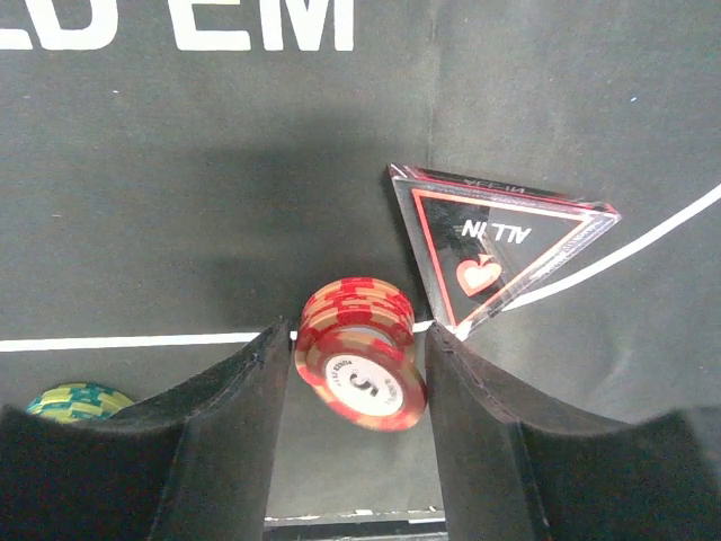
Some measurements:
Prompt: In this picture, the triangular marker is left of the gripper or right?
Response: right

Prompt: Give the along-axis distance from the fingertip plane to the triangular marker.
Response: 1.3 cm

